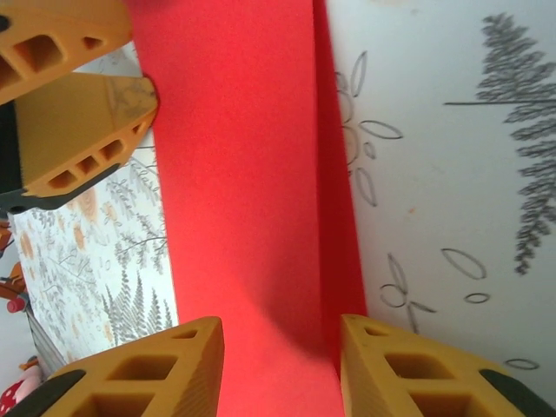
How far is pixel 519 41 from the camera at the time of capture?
0.06 m

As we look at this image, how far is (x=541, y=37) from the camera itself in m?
0.06

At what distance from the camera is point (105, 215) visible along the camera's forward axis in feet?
0.73

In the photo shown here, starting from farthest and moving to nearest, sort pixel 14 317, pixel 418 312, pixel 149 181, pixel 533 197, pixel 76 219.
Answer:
pixel 14 317
pixel 76 219
pixel 149 181
pixel 418 312
pixel 533 197

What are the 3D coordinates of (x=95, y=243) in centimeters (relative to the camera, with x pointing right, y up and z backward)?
(-13.3, -2.6, -24.8)

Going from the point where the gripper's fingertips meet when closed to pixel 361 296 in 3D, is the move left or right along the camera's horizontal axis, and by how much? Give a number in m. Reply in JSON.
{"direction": "right", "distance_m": 0.023}

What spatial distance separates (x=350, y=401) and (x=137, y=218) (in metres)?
0.15

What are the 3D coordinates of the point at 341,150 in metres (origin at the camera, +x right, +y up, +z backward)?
(0.016, 0.015, -0.090)

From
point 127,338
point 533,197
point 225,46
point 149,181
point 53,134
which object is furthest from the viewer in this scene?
point 127,338

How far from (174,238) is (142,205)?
1.27 inches

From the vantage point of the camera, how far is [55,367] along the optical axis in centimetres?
51.5

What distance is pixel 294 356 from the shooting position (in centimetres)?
11.8

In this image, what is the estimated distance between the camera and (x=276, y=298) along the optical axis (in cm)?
11.8

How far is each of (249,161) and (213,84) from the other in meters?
0.03

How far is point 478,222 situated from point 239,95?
7.8cm

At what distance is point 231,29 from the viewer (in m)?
0.11

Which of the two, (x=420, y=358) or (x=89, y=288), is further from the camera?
(x=89, y=288)

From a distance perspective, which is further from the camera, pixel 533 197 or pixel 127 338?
pixel 127 338

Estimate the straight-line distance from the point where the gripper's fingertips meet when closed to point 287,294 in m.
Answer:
0.02

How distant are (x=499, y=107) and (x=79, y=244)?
11.82 inches

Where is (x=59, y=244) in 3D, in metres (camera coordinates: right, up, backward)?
(-0.211, -0.035, -0.327)

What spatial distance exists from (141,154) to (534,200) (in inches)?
6.26

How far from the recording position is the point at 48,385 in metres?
0.06

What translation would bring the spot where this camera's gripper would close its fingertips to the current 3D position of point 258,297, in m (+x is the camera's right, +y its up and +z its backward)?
(-0.008, 0.001, -0.032)

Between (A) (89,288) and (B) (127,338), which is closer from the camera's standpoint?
(B) (127,338)

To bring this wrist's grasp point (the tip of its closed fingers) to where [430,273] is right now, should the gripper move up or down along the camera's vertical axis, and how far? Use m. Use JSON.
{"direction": "up", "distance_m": 0.019}

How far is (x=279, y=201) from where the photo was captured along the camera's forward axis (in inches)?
4.25
